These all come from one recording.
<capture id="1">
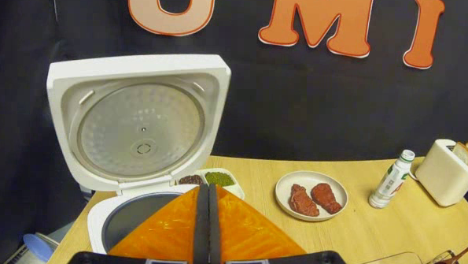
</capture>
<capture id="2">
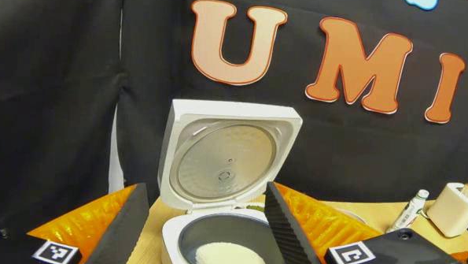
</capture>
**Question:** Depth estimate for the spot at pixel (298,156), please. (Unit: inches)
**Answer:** 34.3

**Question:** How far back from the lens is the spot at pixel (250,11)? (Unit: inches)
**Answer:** 29.2

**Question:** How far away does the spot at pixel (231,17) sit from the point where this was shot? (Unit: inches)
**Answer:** 30.1

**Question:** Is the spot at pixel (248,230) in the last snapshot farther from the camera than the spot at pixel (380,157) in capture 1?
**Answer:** Nope

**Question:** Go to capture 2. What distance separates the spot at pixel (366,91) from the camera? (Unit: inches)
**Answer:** 30.1

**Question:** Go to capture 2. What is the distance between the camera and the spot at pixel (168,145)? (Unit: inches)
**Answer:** 14.5

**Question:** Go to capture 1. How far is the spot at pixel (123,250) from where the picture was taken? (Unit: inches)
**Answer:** 3.4

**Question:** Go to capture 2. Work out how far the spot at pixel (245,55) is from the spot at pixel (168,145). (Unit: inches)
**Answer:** 21.7

